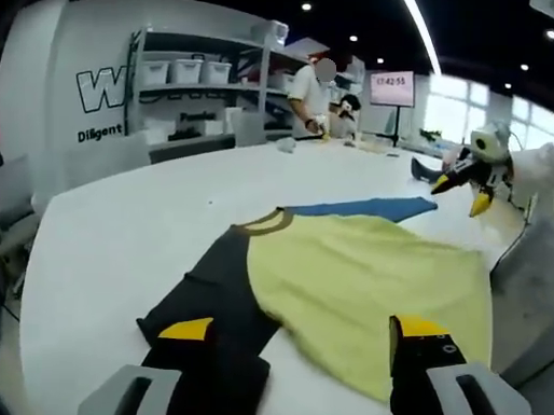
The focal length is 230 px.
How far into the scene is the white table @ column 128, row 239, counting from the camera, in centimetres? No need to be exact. 36cm.
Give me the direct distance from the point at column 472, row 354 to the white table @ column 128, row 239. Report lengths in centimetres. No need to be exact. 55cm.
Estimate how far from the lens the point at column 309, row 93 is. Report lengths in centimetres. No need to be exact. 158cm.
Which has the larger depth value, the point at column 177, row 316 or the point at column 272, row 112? The point at column 272, row 112.
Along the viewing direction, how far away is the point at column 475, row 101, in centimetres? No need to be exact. 324cm.
